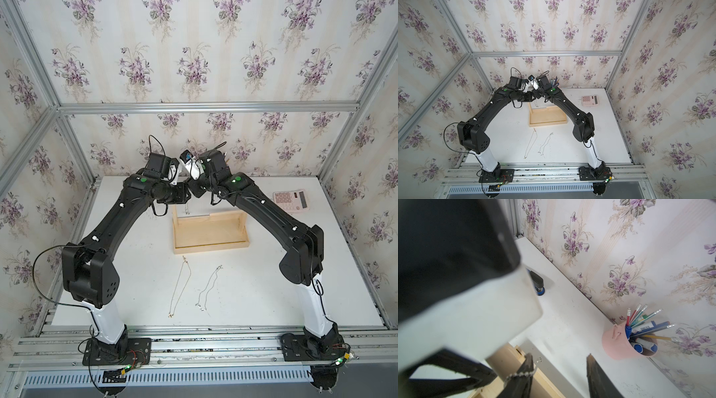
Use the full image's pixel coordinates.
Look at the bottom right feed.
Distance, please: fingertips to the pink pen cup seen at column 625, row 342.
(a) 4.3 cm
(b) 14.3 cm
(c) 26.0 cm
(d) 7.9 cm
c

